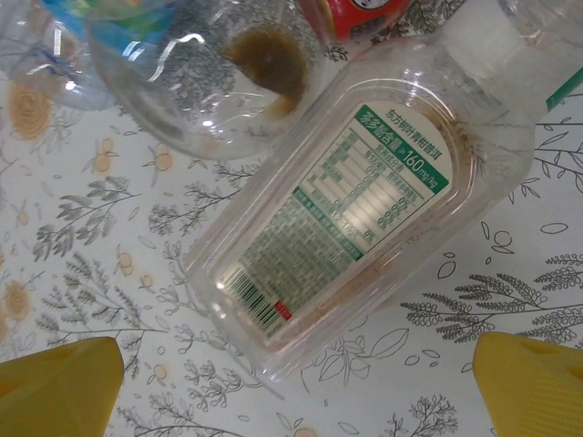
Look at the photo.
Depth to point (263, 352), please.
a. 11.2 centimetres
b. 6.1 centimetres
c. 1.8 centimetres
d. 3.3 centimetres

a

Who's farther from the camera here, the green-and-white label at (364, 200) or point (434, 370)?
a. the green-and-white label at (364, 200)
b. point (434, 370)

b

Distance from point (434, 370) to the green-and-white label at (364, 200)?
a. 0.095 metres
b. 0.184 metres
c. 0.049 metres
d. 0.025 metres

a

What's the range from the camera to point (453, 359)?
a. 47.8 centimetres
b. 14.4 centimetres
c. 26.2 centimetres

b

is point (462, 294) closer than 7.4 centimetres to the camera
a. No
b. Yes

a

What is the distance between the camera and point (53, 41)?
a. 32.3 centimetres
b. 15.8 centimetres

b

